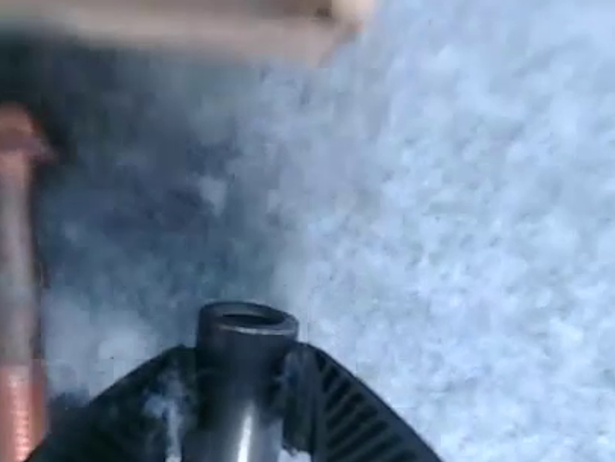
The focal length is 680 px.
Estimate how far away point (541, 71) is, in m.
0.131
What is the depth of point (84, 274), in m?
0.134
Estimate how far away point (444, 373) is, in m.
0.140
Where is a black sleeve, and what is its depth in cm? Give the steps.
Location: (231, 443)
Edges: (195, 403), (283, 417)
Span in pixels = sqrt((283 - 195)^2 + (417 - 403)^2) = 89 px
Physical span ≈ 1.5 cm
Distance = focal length * physical span / span in pixels = 680 * 1.5 / 89 = 11.5 cm
